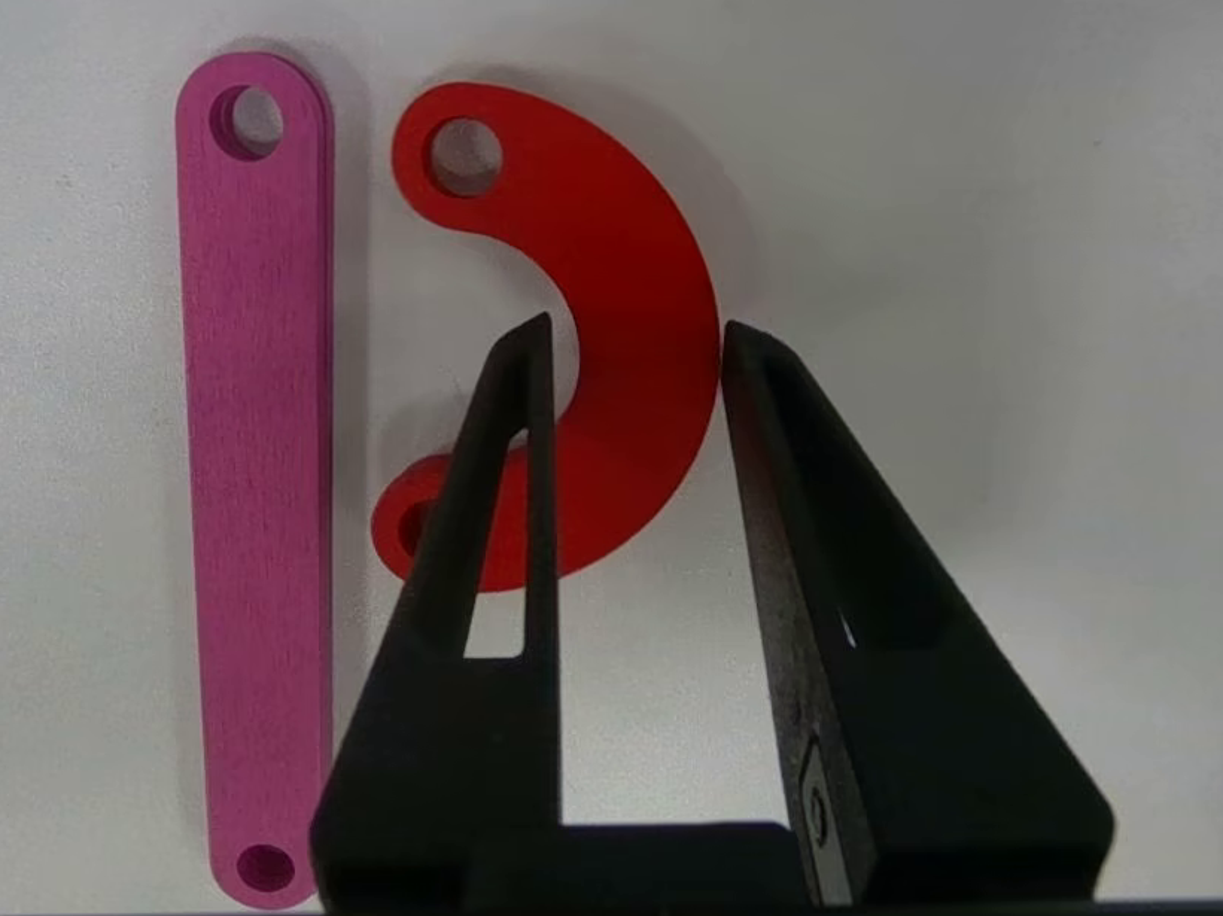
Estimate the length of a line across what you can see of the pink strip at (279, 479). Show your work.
True size ≈ 2.0 cm
Edge pixels: (189, 479), (332, 479)
Apparent size = 332 - 189 = 143 px
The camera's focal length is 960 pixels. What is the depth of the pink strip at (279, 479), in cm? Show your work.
Distance from the camera = focal length × true size / apparent size = 960 × 2.0 / 143 = 13.4 cm
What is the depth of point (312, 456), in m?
0.13
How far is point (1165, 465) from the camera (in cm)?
13.8
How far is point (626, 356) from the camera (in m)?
0.12
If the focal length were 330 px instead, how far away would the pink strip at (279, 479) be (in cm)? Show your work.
Distance from the camera = focal length × true size / apparent size = 330 × 2.0 / 143 = 4.6 cm
